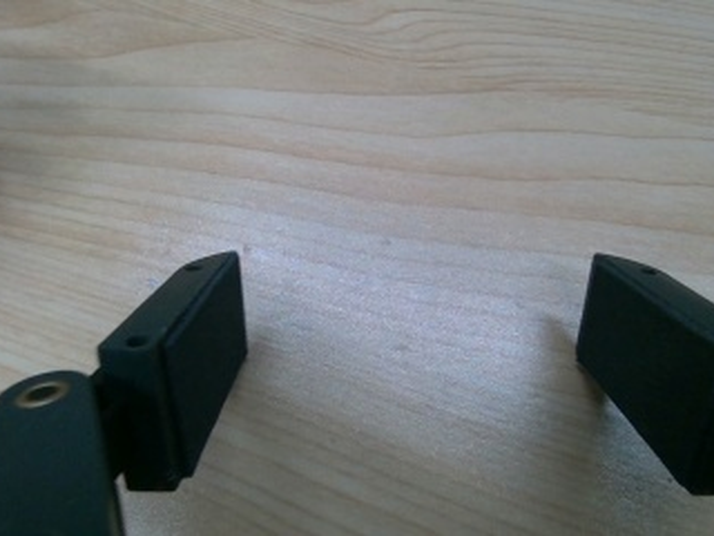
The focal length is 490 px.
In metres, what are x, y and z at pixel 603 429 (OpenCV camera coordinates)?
(0.048, 0.032, 0.093)

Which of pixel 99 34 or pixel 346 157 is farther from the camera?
pixel 99 34

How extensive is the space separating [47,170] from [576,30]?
0.524ft

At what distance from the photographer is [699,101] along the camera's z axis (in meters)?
0.14

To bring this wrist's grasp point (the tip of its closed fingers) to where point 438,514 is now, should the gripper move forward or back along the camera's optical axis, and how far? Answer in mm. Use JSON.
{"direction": "back", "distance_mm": 25}

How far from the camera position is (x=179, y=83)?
143mm

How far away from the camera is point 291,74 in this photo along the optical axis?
14.3 cm

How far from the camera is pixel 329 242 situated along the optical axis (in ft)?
0.38

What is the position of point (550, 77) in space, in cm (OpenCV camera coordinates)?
(5.7, -5.6, 14.0)

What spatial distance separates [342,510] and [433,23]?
14.1 centimetres

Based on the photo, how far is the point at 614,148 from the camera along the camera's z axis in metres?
0.13

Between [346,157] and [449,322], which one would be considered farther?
[346,157]

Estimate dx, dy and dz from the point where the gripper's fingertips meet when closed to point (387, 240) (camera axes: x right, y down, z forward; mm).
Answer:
(-5, -13, 3)

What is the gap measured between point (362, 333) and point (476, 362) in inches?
0.97

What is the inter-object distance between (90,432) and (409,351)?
0.06 meters

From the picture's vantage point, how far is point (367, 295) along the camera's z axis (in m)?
0.11

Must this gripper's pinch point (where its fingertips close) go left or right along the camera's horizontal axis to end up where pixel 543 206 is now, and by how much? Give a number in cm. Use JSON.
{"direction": "right", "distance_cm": 3.4}

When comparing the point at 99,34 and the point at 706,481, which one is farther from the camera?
the point at 99,34

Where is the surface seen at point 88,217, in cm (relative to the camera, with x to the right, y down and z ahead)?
(-6.6, -1.2, 12.1)

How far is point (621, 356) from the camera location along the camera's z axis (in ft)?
0.25

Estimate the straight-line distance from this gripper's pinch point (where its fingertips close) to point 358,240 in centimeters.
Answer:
1.8

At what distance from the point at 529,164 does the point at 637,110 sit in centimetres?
3.9

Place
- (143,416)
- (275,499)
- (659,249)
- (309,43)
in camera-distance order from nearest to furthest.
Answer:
(143,416)
(275,499)
(659,249)
(309,43)

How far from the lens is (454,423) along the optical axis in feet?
0.31

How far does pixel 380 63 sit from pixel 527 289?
3.22 inches

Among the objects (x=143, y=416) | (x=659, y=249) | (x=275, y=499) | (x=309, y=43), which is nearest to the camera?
(x=143, y=416)

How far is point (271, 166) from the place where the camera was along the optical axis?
12.7cm
